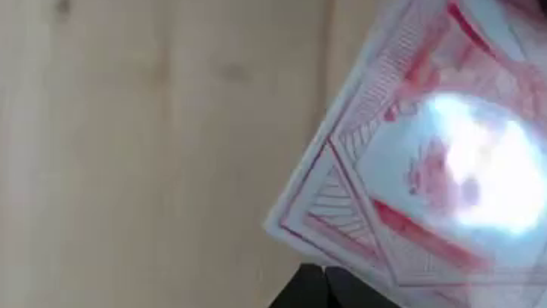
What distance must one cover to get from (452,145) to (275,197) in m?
0.05

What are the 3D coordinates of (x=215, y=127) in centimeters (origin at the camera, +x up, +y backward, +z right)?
(0.7, -13.4, -1.6)

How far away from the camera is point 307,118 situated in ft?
0.43

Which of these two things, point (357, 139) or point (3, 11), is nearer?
point (357, 139)

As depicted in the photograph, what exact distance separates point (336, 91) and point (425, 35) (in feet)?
0.09

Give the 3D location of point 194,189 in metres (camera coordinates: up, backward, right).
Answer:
(-0.010, -0.133, -0.021)

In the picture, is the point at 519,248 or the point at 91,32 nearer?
the point at 519,248

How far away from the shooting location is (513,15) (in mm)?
123

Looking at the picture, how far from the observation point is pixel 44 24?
0.476ft

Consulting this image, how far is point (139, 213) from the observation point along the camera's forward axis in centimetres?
13.5

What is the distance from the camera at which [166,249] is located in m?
0.13

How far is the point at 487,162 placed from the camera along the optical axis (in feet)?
0.40

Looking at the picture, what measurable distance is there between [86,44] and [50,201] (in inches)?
1.79

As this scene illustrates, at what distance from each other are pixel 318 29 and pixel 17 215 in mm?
99

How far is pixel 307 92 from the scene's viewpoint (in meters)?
0.13

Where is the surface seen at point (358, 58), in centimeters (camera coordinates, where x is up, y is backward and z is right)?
(2.4, -12.9, 2.2)

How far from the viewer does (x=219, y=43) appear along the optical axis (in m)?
0.14

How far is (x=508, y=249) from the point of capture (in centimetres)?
11.8

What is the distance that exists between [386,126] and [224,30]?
0.05 metres
